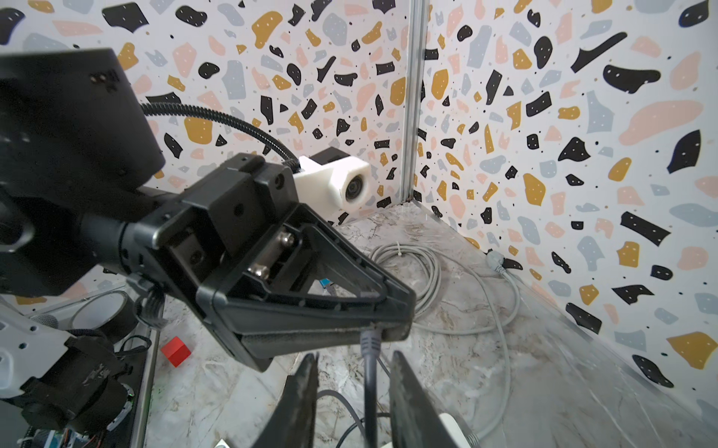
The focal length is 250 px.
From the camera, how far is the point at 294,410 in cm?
6.7

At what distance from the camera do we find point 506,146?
51.6cm

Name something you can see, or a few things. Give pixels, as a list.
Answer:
- grey cable (368, 364)
- coiled pale cable (428, 271)

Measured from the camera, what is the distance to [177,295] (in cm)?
12.0

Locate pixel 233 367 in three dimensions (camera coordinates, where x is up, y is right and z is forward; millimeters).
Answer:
(-238, -210, 440)

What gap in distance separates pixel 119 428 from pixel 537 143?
81.3 cm

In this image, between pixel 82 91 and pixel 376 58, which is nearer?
pixel 82 91

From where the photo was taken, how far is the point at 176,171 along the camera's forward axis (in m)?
0.559

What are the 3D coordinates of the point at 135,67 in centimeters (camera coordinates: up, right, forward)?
(26.5, -39.9, 45.8)

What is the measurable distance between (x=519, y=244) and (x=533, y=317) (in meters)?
0.146

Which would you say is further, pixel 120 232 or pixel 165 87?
pixel 165 87

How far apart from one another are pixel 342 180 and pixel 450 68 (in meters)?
0.566

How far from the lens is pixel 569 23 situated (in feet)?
1.235

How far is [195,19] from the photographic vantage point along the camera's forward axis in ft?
1.516

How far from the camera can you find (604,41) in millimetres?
350

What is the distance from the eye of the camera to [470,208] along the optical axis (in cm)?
64.9

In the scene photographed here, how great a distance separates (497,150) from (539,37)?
0.187m

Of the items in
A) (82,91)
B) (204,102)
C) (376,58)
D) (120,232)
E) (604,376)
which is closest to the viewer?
(82,91)
